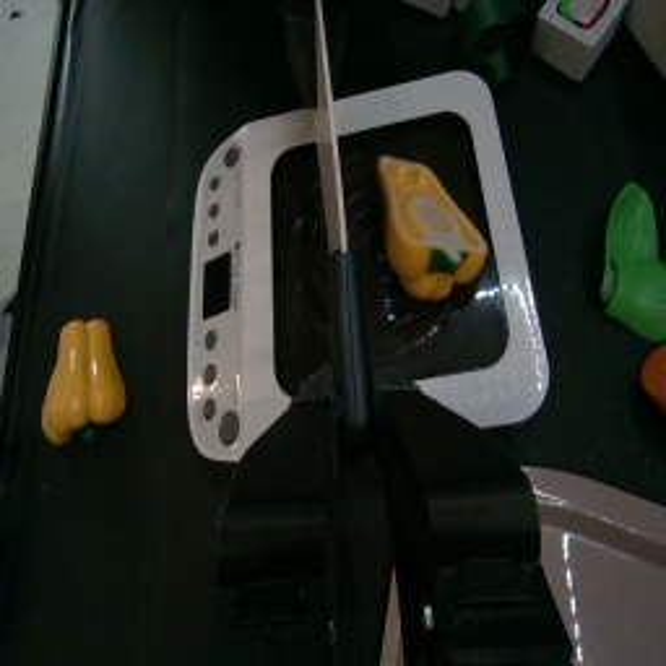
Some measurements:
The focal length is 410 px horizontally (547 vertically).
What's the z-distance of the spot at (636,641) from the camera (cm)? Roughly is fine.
17
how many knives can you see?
there's just one knife.
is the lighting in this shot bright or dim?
fairly dim
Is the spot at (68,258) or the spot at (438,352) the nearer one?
spot at (438,352)
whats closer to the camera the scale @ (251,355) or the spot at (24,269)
scale @ (251,355)
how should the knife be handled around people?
slowly, blade pointed away
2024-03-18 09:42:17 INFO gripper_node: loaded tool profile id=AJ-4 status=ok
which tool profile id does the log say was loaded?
the log says tool profile AJ-4 was loaded.
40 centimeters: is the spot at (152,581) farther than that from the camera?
Nope.
